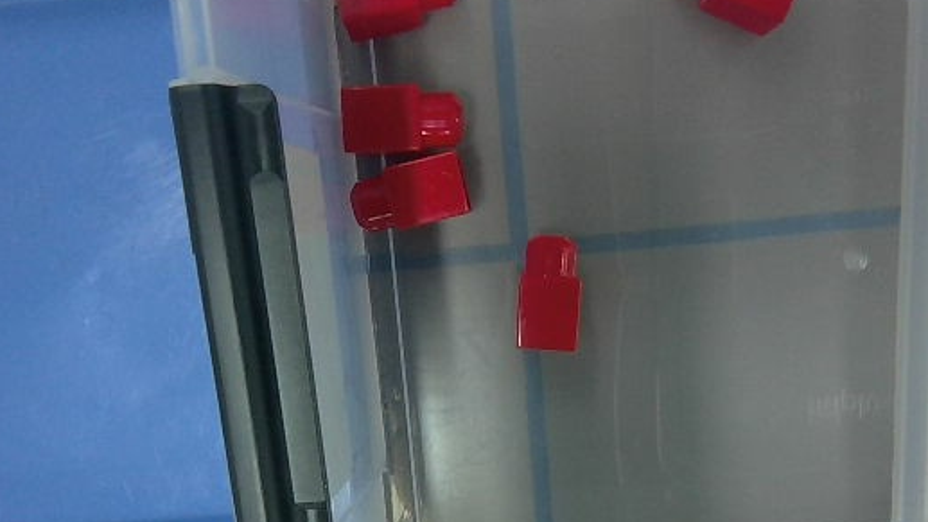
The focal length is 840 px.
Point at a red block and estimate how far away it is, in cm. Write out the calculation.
Position in the image: (548, 286)
Edges: (546, 348), (553, 235)
Apparent size = sqrt((553 - 546)^2 + (348 - 235)^2) = 113 px
True size: about 5.9 cm
Distance from the camera = focal length * true size / apparent size = 840 * 5.9 / 113 = 43.9 cm
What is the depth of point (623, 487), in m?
0.487
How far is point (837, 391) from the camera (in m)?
0.475
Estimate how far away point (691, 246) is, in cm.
46.0
